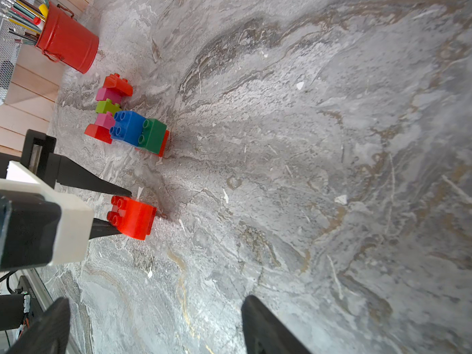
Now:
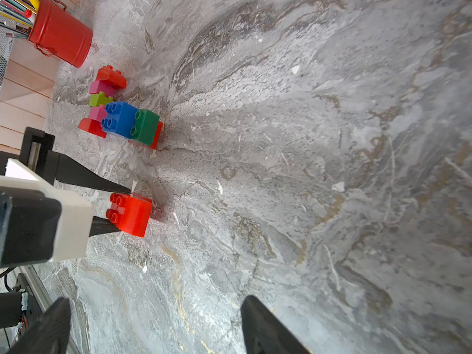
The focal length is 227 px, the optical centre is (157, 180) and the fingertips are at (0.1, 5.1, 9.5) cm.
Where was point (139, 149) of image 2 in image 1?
[145, 156]
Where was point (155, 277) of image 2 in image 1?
[161, 283]
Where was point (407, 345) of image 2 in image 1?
[407, 352]
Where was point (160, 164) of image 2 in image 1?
[166, 172]
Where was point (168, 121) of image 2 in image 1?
[174, 130]
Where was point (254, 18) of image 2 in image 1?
[259, 34]
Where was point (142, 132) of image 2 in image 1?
[149, 141]
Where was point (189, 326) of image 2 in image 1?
[195, 331]
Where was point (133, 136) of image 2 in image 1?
[141, 144]
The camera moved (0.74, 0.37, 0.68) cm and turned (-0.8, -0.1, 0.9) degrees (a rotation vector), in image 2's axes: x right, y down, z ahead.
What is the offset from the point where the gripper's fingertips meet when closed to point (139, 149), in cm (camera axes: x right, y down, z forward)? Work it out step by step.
Match in image 1: (145, 156)
Lens distortion: small
With the camera's turn undone = (145, 156) rotated by (0.8, 0.1, -0.9) degrees = (145, 153)
Disparity in x = 145 − 139 = 6 px, too small to triangulate
Depth ≈ 30.4 cm
Right of the camera ≈ -2.5 cm
Down from the camera ≈ -3.9 cm
From the fingertips = (right, down, depth) − fingertips = (-2.5, -3.9, 30.4) − (0.1, 5.1, 9.5) = (-2.6, -9.0, 20.9) cm
Between the fingers? no
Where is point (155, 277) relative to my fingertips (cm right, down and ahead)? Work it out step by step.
Match in image 1: (161, 283)
Lens distortion: small
With the camera's turn undone = (161, 283) rotated by (0.8, 0.1, -0.9) degrees = (163, 279)
Disparity in x = 163 − 155 = 8 px, too small to triangulate
Depth ≈ 23.7 cm
Right of the camera ≈ -0.2 cm
Down from the camera ≈ 9.5 cm
From the fingertips = (right, down, depth) − fingertips = (-0.2, 9.5, 23.7) − (0.1, 5.1, 9.5) = (-0.3, 4.4, 14.2) cm
Between the fingers? no
